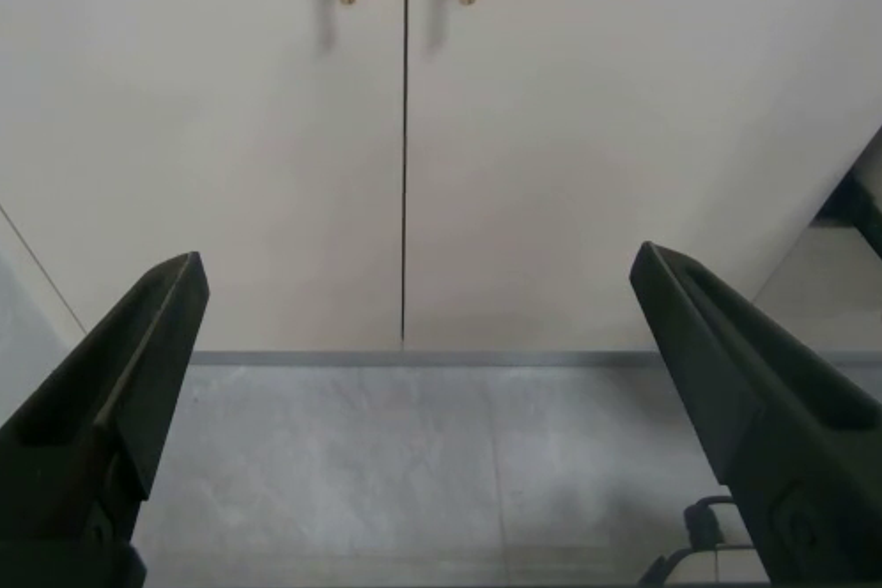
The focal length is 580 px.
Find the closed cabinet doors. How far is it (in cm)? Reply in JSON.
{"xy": [611, 144], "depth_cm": 49.3}
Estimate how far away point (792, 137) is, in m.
0.490
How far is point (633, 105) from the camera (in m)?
0.463
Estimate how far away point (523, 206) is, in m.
0.544
